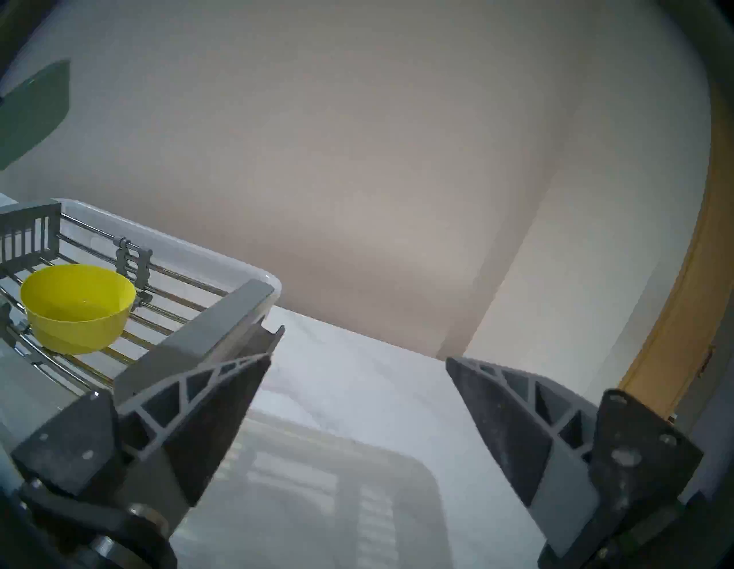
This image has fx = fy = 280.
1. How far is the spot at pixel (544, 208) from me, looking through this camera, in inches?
~39.0 inches
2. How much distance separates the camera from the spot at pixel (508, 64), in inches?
~33.3 inches
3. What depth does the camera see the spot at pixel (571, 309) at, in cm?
~75.0 centimetres
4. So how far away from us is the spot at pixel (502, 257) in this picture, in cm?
~107.8 centimetres
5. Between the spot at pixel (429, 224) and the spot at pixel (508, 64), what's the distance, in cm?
~64.3 centimetres
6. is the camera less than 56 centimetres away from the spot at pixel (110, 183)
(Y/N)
N
